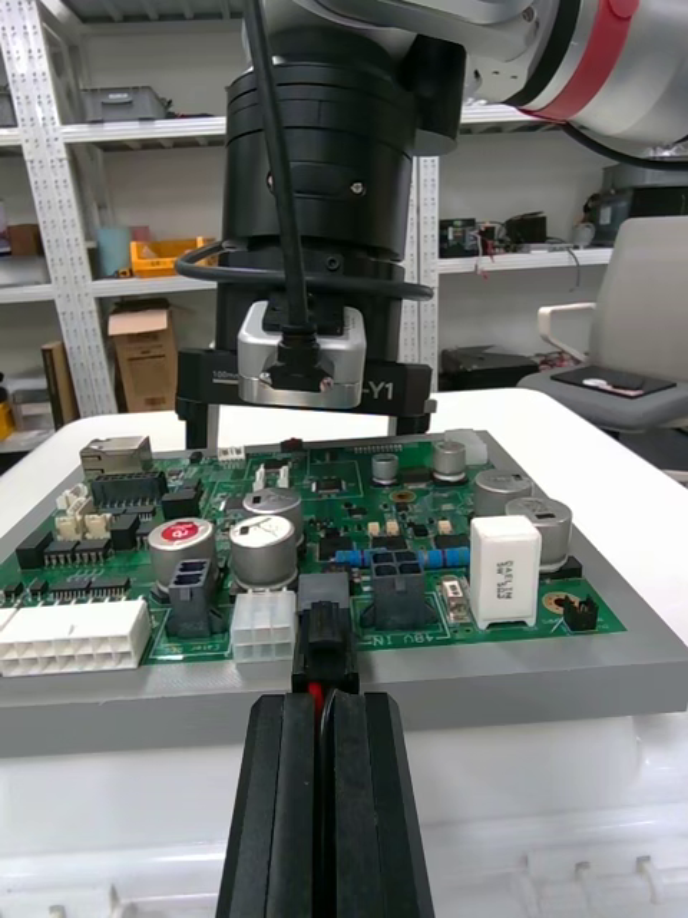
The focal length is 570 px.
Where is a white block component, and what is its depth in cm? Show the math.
Pixel: (505, 562)
Opposite edges: (505, 517), (505, 621)
Size in pixels = 621 − 517 = 104 px
True size ≈ 2.5 cm
Depth = focal length × true size / size in pixels = 570 × 2.5 / 104 = 13.7 cm
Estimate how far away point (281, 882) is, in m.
0.072
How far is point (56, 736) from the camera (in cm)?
12.2
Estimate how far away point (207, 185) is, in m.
2.577
